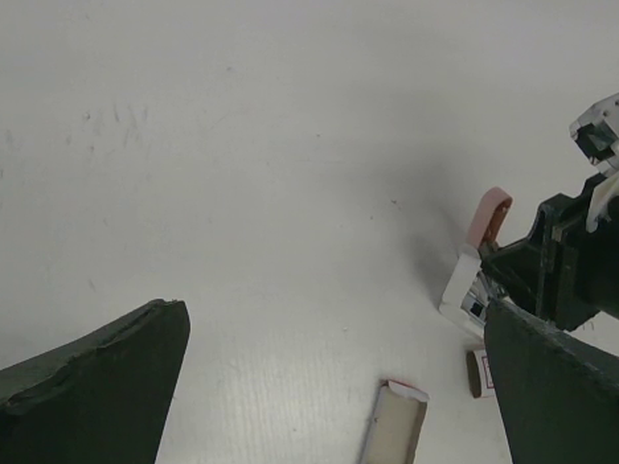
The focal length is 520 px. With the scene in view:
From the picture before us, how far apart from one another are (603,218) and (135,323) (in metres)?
0.298

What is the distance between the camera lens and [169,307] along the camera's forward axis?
140 mm

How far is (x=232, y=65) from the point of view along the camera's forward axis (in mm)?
434

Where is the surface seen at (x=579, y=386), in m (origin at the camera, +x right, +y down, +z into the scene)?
(0.047, 0.027, 0.087)

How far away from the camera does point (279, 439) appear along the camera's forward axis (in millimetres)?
366

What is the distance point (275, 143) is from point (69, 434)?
0.356 m

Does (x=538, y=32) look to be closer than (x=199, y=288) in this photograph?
No

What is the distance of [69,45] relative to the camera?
0.393 metres

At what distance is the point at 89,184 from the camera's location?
1.212 ft

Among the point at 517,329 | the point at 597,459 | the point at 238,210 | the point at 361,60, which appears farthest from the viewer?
the point at 361,60

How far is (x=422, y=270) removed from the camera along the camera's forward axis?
1.454 ft

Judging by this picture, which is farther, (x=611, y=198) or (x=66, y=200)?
(x=66, y=200)

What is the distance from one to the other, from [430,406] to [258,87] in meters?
0.298

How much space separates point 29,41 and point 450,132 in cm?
35.8

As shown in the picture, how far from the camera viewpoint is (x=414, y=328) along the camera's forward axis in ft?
1.397

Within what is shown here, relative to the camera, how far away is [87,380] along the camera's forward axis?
94 mm

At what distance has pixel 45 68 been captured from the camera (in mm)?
382

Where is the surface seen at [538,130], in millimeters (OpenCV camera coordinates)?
(242, -108, 539)

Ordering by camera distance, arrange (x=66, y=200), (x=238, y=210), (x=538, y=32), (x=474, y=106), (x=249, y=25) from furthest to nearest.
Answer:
(x=538, y=32) > (x=474, y=106) > (x=249, y=25) > (x=238, y=210) > (x=66, y=200)

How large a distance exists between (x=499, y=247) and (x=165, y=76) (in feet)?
1.014

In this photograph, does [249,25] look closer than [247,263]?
No

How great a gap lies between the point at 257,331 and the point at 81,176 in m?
0.165

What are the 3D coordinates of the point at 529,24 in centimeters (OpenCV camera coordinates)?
(24.9, -23.5, 57.8)
